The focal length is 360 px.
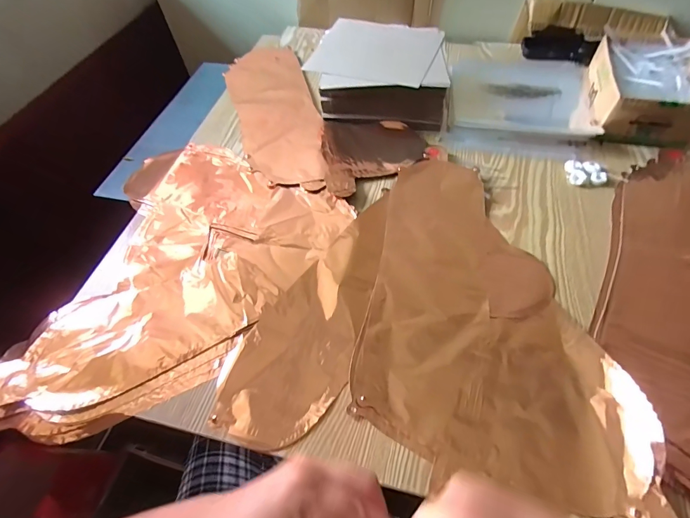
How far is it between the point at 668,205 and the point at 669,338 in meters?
0.198

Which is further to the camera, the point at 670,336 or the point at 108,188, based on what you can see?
the point at 108,188

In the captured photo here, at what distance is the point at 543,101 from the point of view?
61.1 cm

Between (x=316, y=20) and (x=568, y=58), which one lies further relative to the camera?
(x=316, y=20)

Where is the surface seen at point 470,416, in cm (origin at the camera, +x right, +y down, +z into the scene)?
(11.9, 14.9, 34.4)

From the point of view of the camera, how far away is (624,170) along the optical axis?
20.49 inches

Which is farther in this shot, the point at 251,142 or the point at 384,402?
the point at 251,142

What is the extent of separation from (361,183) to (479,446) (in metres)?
0.358

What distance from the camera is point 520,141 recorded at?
570mm

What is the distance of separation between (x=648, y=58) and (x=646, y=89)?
0.326 ft

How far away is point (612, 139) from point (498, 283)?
337mm

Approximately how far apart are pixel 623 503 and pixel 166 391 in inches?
16.57

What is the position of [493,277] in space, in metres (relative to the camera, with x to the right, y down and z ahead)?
(0.176, 0.021, 0.430)

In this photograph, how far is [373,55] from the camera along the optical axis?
601 millimetres

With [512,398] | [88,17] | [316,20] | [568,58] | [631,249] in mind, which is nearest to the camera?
[512,398]

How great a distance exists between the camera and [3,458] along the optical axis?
0.748 metres

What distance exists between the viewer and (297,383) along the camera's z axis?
37.0 centimetres

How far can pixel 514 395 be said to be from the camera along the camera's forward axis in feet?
1.153

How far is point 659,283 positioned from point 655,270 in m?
0.018

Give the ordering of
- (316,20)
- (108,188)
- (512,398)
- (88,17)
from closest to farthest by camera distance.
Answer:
1. (512,398)
2. (108,188)
3. (316,20)
4. (88,17)

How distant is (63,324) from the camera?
41.8cm

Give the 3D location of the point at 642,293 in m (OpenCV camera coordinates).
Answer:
(0.334, 0.039, 0.408)

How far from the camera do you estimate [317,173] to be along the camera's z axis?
1.747 ft
